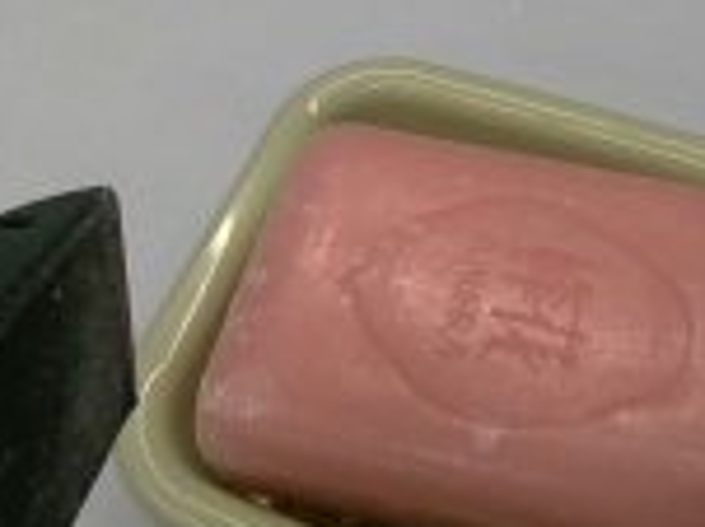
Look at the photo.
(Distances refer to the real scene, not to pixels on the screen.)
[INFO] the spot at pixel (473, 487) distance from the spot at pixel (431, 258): 0.030 m
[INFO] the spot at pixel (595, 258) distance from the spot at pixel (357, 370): 0.034 m
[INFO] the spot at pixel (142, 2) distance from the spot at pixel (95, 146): 0.040 m
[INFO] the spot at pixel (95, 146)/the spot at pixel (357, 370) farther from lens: the spot at pixel (95, 146)
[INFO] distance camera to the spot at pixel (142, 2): 0.229 m
